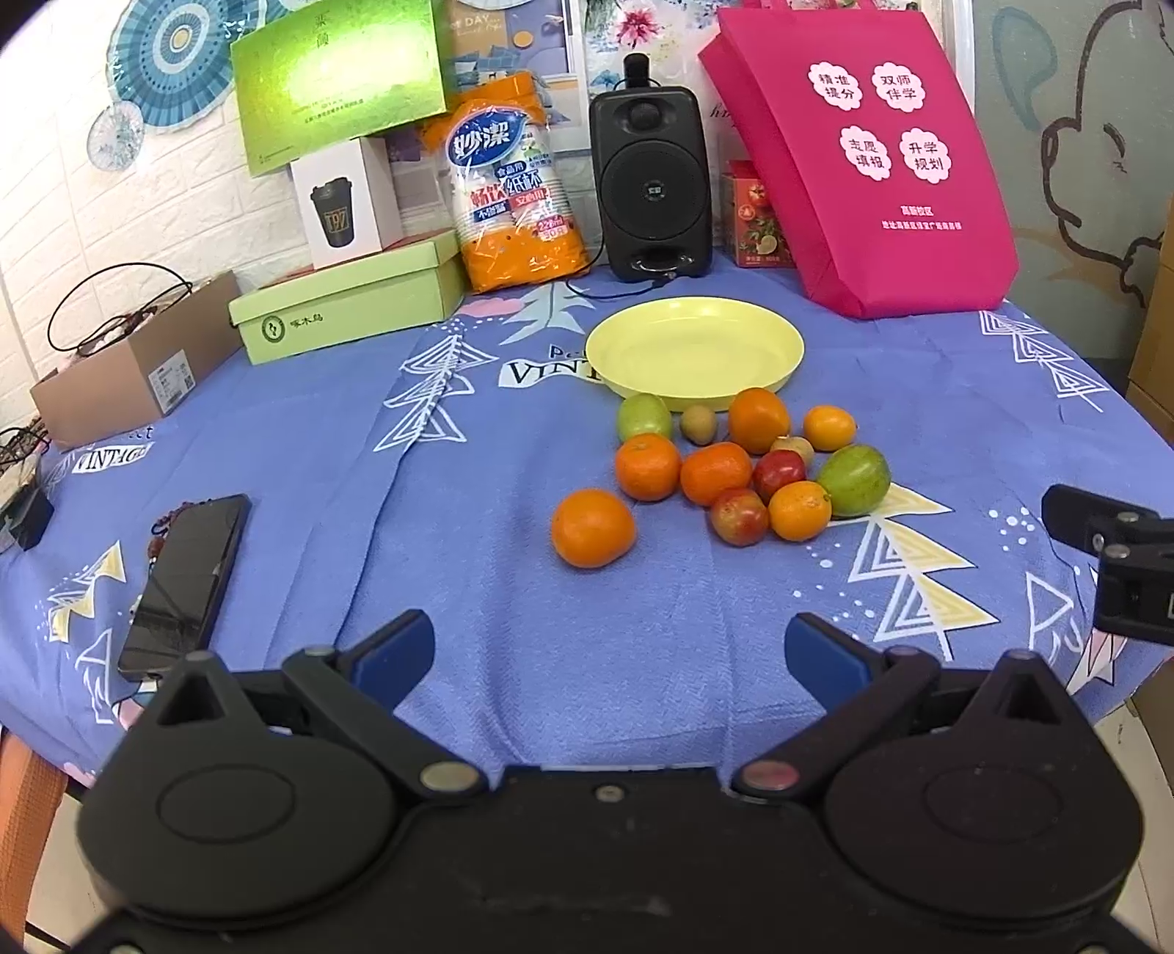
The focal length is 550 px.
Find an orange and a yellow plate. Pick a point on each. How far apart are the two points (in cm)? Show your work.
Orange: pixel (593, 528), depth ≈ 27.6 cm
Yellow plate: pixel (687, 352), depth ≈ 46.5 cm
Gap across the image ≈ 15.6 cm
Depth gap = 46.5 − 27.6 = 18.9 cm
Distance = √(gap across the image² + depth gap²) = √(15.6² + 18.9²) = 24.5 cm
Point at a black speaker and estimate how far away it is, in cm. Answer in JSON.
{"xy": [650, 164], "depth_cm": 51.9}
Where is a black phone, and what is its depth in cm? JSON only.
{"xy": [173, 621], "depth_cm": 26.3}
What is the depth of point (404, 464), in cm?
37.3
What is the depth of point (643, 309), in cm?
50.4
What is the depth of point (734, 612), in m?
0.25
